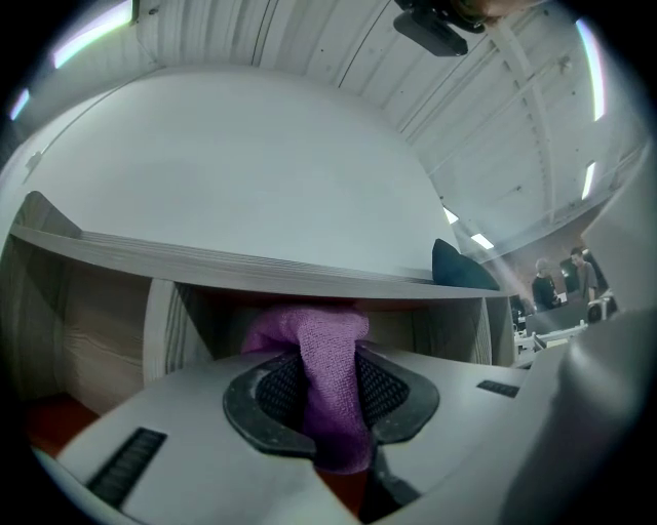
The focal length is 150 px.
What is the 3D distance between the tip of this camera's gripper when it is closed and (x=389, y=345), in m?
0.17

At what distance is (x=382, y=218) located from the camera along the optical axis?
343 mm

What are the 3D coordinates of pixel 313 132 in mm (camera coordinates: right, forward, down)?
(-46, 382, -385)

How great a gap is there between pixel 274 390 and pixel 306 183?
1.058 feet

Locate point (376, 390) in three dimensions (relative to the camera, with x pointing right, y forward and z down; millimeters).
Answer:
(26, 69, 72)

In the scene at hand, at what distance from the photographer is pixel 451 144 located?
126.3 centimetres

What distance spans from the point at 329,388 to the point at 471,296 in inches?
7.17

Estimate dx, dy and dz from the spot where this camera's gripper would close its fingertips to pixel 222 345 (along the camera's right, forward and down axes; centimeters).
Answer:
(-12.8, 3.2, 4.1)

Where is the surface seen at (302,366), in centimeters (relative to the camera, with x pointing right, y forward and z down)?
(-1.7, 8.6, 6.7)

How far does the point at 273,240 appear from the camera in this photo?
0.23 m

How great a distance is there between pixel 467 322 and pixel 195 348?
301mm

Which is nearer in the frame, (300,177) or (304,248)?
(304,248)

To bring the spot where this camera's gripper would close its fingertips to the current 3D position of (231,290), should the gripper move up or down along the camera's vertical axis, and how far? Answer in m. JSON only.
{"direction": "up", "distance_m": 0.039}

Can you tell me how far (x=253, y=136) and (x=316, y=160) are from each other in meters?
0.17

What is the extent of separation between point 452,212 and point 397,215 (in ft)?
7.12

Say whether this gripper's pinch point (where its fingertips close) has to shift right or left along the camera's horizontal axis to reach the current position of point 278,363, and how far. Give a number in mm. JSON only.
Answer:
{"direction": "left", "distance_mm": 34}

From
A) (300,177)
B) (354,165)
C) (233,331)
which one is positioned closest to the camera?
(233,331)

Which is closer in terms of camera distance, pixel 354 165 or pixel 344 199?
pixel 344 199

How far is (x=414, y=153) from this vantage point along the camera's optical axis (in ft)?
2.34

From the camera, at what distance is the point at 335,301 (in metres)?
0.11

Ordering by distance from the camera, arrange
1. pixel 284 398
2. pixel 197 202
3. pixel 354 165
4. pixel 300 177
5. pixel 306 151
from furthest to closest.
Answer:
1. pixel 354 165
2. pixel 306 151
3. pixel 300 177
4. pixel 197 202
5. pixel 284 398

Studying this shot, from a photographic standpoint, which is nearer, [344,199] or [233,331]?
[233,331]

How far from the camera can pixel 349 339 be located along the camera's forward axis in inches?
3.71

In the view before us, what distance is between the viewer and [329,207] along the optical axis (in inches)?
11.44

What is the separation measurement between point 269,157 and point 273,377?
14.55 inches

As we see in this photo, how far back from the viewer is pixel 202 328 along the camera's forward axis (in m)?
0.09

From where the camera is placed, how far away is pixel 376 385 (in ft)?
0.23
